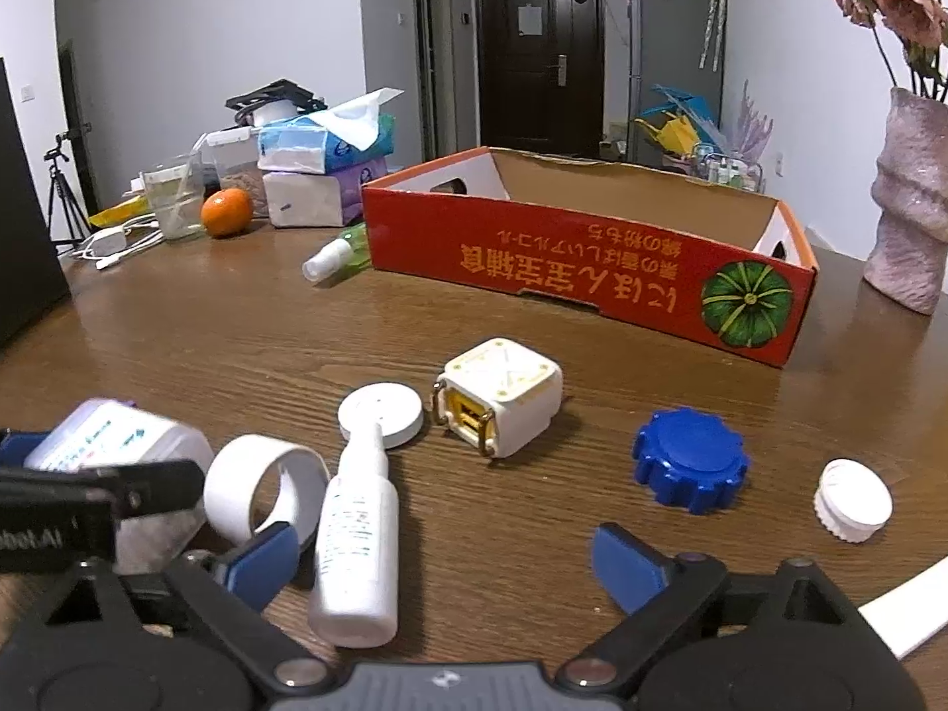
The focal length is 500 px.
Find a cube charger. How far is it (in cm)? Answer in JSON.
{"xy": [499, 396], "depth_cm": 20.1}
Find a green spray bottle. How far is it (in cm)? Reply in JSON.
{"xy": [334, 257], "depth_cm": 37.1}
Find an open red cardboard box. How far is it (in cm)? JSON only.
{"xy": [578, 264], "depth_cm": 30.2}
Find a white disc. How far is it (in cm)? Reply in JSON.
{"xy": [380, 413], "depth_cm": 23.2}
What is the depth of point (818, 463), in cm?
20.2
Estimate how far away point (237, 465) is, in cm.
15.1
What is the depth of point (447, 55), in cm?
326.3
